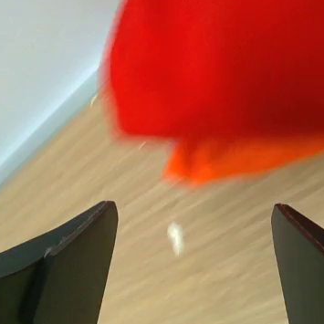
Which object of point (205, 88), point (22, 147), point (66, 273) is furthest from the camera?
point (22, 147)

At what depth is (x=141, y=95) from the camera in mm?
226

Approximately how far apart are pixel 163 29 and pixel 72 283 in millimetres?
161

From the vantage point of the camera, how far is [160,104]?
0.221 meters

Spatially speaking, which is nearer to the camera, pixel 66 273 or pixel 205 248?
pixel 66 273

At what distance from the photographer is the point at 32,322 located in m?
0.079

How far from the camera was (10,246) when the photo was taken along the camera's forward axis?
529 millimetres

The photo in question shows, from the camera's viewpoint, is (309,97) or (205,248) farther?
(205,248)

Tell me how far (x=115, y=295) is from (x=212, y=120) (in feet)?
0.893

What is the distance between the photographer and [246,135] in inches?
7.80

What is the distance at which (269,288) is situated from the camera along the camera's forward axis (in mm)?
291

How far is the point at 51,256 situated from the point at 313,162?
237 millimetres

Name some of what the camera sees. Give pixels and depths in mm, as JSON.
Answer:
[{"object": "orange t-shirt", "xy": [243, 159], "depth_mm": 206}, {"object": "red t-shirt", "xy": [298, 33], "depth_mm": 177}]

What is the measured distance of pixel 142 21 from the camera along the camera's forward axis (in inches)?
8.66

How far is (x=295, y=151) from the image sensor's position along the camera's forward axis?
188 millimetres

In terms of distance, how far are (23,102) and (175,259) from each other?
0.265 m

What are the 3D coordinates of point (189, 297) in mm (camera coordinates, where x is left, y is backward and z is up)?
(-27, -340, -130)

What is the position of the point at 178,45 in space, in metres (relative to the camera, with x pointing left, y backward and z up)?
(-0.010, -0.212, 0.069)
